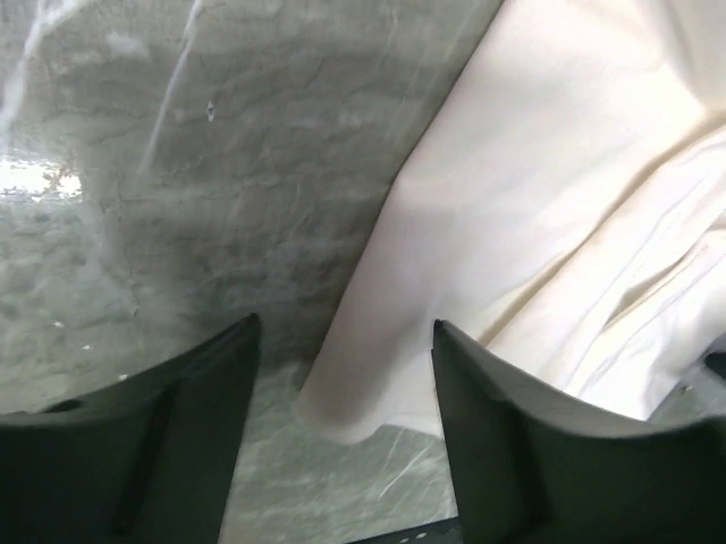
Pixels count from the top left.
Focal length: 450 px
From where the picture was taken, pixel (401, 277) is about 6.4 inches away.
From where the picture was taken, pixel (217, 154) is about 4.9 inches away.
From where the picture was taken, pixel (224, 67) is about 4.5 inches away.
From where the picture was taken, pixel (366, 373) is about 7.1 inches away.
From where the picture was taken, pixel (393, 309) is about 6.7 inches away.
From where the picture was taken, pixel (342, 65) is about 4.9 inches away.
